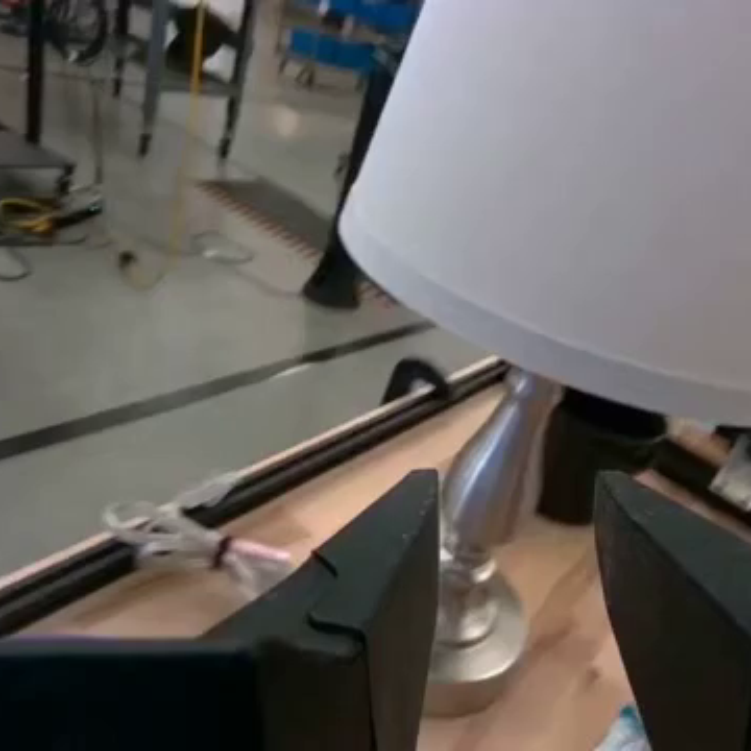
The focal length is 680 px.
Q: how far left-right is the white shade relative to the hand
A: 5.7 cm right
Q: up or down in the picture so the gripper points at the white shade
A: up
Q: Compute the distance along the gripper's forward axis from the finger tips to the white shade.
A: ~13.6 cm
